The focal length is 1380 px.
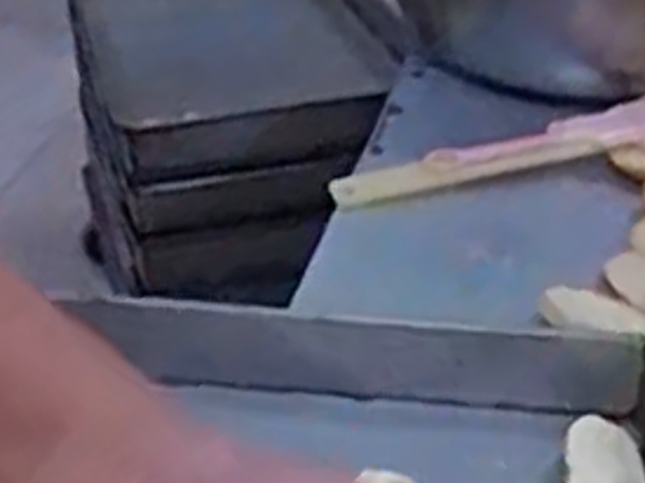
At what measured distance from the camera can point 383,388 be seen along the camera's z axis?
0.804 metres

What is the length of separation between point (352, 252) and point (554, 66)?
0.976 feet

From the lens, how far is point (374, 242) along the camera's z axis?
94.1 cm

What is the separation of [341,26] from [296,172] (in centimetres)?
49.2

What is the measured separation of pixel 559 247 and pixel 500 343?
15.2 cm

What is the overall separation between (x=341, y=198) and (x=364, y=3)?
1.099 m

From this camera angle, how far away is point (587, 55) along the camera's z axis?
1.105 m

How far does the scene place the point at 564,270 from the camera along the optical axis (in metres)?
0.907

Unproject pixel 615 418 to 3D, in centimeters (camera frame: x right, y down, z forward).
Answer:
(15.8, 9.5, 73.1)

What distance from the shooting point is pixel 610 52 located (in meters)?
1.086

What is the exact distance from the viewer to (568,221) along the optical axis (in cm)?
96.8

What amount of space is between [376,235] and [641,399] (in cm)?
27.8

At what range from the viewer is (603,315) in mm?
811

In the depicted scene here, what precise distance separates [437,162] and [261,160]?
72.6 centimetres

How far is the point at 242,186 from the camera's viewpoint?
1.707 meters

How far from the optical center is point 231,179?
1.718 meters

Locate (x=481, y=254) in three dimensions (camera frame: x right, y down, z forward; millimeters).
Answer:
(108, 9, 932)

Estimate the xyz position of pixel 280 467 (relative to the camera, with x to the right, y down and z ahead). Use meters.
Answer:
(-0.013, 0.070, 0.421)
